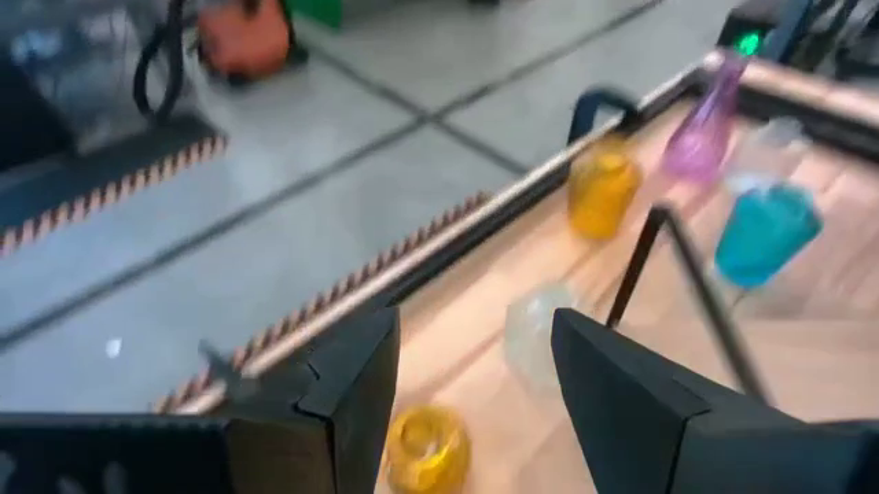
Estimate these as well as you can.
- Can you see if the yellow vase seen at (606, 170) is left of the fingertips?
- no
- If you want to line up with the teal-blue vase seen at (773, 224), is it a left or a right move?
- right
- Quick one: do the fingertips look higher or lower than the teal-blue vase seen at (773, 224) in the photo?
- lower
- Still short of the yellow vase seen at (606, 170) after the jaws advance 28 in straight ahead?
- no
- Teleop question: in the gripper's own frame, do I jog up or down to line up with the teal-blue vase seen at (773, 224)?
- down
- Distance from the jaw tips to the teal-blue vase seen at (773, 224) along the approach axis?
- about 11.3 in
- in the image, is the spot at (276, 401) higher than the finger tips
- no
